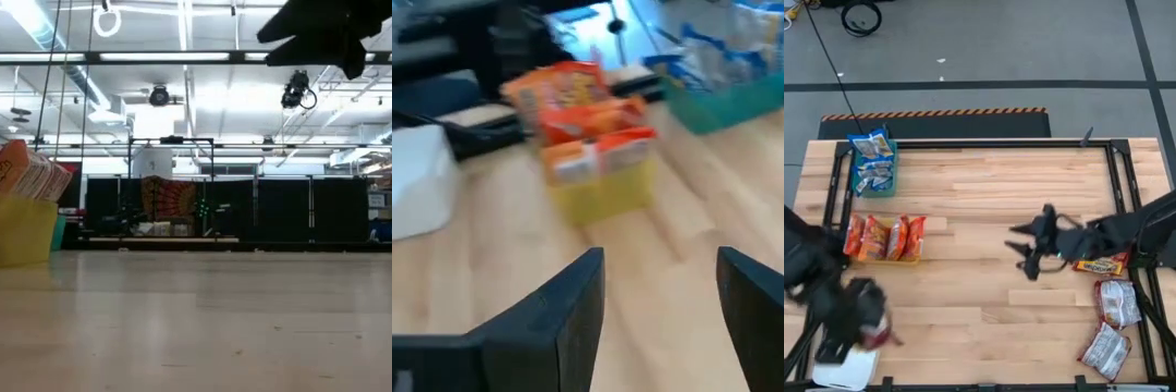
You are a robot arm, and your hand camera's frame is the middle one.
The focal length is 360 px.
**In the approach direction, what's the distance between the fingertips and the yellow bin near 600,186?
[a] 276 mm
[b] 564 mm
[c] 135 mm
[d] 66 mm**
a

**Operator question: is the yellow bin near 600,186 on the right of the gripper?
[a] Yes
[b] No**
b

